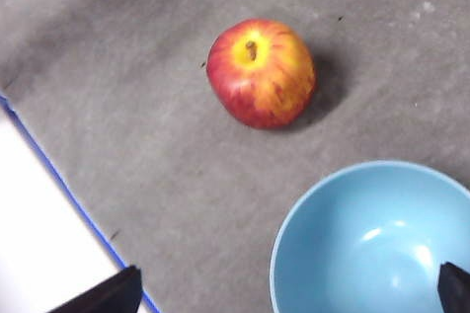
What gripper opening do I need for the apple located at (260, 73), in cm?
That'd be about 6.9 centimetres.
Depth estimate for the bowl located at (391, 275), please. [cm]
27.7 centimetres or so.
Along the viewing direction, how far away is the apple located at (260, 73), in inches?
Its depth is about 11.6 inches.
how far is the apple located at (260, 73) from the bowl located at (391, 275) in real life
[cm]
approx 15.5 centimetres
